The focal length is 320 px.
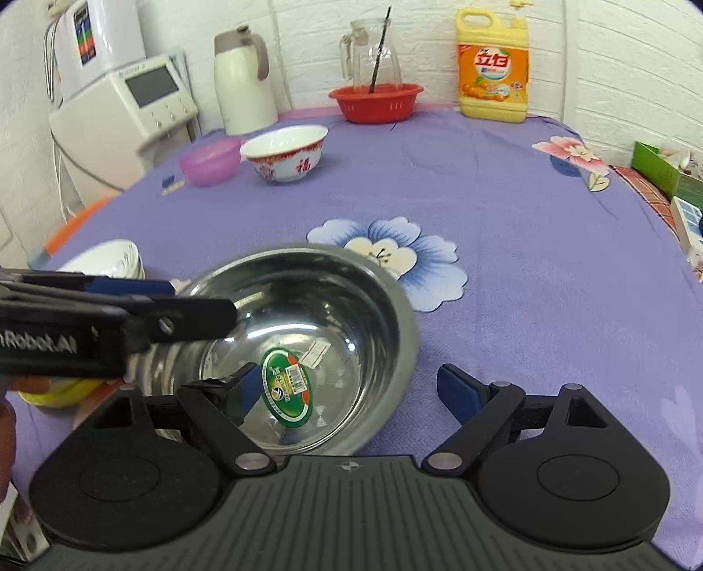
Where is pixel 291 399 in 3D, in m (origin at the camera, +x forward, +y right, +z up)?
(0.126, -0.024, -0.046)

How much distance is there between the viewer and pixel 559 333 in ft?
0.582

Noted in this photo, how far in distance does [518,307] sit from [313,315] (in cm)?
13.5

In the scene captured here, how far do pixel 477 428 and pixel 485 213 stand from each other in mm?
262

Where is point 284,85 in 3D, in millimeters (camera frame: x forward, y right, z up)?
(695, -165, 498)

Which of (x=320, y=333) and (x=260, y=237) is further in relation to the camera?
(x=260, y=237)

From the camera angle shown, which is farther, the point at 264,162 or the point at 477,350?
the point at 264,162

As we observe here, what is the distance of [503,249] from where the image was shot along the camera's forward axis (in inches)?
9.64

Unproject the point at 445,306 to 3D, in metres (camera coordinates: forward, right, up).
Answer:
(0.209, 0.062, -0.013)

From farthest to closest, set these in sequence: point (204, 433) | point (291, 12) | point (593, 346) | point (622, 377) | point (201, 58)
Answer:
point (201, 58) > point (291, 12) > point (593, 346) > point (622, 377) > point (204, 433)

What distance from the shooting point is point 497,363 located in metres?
0.171

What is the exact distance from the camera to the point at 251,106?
2.052 ft

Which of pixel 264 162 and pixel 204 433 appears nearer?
pixel 204 433

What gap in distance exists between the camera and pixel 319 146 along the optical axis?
14.36 inches

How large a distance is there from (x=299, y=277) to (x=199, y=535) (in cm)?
13.4

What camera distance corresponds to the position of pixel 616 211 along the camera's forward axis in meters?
0.269

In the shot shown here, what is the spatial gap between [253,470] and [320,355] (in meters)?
0.097

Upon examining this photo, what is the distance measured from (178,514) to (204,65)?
974mm

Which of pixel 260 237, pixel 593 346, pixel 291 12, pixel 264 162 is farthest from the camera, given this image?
pixel 291 12

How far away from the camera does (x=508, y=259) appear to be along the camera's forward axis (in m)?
0.235

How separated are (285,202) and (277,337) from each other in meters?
0.229

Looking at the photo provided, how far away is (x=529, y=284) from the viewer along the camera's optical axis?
21.3cm

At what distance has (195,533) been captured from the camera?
0.116 feet
